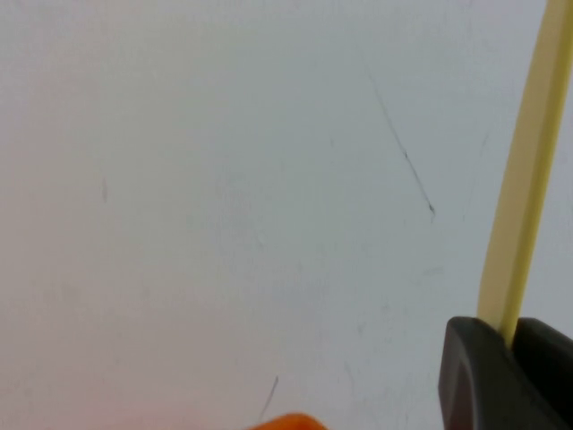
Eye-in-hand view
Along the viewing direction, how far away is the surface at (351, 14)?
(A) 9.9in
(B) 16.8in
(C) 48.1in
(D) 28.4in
(A) 9.9in

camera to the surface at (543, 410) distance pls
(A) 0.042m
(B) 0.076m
(B) 0.076m

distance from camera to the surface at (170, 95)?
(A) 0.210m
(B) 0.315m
(A) 0.210m

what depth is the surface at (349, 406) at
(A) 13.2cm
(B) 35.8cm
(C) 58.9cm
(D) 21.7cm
(B) 35.8cm

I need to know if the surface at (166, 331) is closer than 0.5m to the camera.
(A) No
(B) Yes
(B) Yes

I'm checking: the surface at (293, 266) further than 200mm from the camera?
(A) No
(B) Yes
(B) Yes

